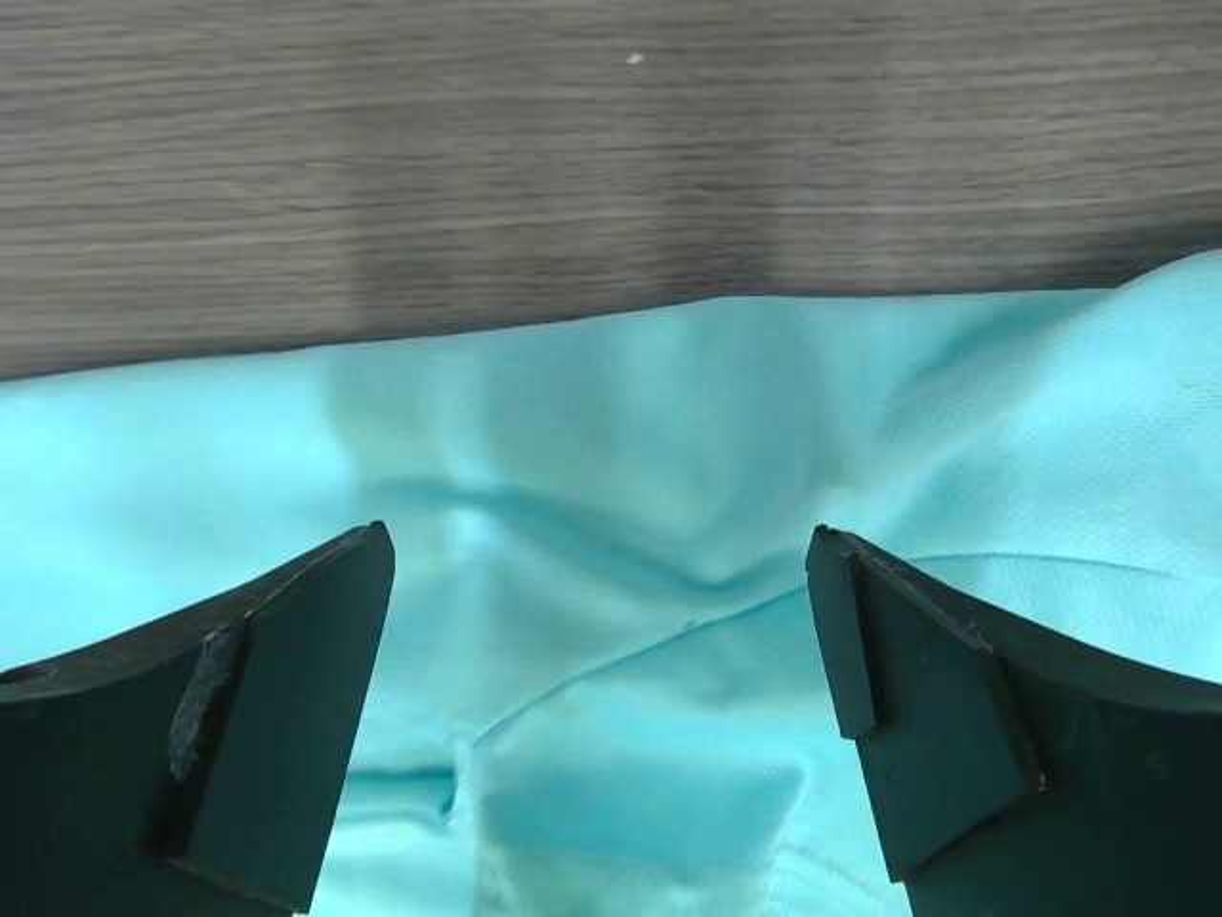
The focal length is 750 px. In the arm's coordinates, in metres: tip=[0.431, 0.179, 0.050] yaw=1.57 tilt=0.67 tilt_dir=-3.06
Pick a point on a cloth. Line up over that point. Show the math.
Cloth: at (600, 734)
Spot straight below the gripper: (611, 503)
Error right in the image ≈ -0.003 m
Error up in the image ≈ -0.060 m
Image right, in the arm's axes = (cos(yaw), sin(yaw)) = (cos(1.57), sin(1.57)) = (0.001, 1.000)
Image up, in the arm's axes = (-sin(yaw), cos(yaw)) = (-1.000, 0.001)
Move = error right × image right + error up × image up = -0.003 × (0.001, 1.000) + (-0.060) × (-1.000, 0.001) = (0.060, -0.003) m
Goal = tip + move = (0.431, 0.179) + (0.060, -0.003) = (0.491, 0.176) m
Length of the move = √(0.060² + (-0.003)²) = 0.060 m
Already lined up (within 0.02 m)? 0.060 ≥ 0.02, so no
